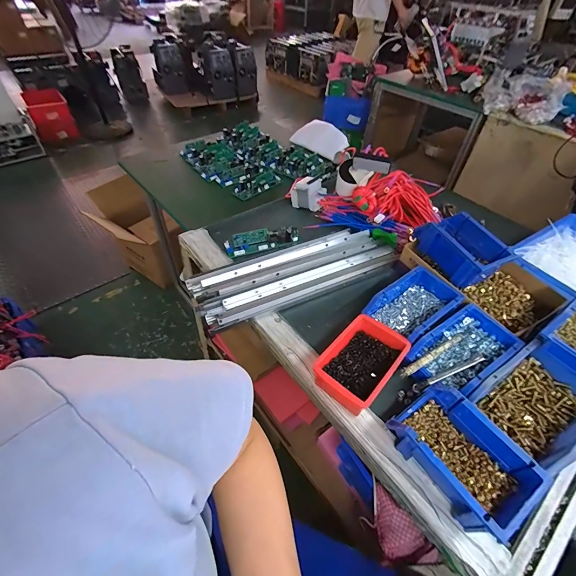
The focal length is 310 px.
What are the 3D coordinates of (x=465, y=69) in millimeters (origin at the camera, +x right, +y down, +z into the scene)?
(909, -1115, 1582)

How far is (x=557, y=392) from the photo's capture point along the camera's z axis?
47.3 centimetres

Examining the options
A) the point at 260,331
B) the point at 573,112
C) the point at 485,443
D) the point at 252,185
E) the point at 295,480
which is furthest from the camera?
the point at 573,112

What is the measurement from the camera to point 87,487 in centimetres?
12.7

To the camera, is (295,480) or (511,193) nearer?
(295,480)

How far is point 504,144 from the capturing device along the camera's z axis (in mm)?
1442

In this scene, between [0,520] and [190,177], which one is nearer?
[0,520]

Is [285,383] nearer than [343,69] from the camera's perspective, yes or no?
Yes

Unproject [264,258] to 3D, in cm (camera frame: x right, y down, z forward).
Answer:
(-5.2, -6.5, 67.6)

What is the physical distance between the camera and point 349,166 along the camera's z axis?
0.766 meters

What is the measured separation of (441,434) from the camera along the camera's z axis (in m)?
0.439

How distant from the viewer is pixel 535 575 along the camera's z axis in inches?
14.98

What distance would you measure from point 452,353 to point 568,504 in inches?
9.48

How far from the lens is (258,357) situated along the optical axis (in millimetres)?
1050

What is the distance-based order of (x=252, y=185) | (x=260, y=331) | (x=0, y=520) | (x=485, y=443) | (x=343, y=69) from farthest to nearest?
(x=343, y=69) > (x=252, y=185) > (x=260, y=331) > (x=485, y=443) > (x=0, y=520)

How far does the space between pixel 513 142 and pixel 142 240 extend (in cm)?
178.2

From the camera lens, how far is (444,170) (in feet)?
7.276

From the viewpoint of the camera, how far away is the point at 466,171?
165.7 centimetres

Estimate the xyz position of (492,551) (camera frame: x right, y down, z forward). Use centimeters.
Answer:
(24.7, 31.8, 37.4)

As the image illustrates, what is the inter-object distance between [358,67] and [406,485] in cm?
250.6

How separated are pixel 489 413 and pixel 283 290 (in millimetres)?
387

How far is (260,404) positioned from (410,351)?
1.653 ft

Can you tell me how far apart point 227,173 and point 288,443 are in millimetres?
839
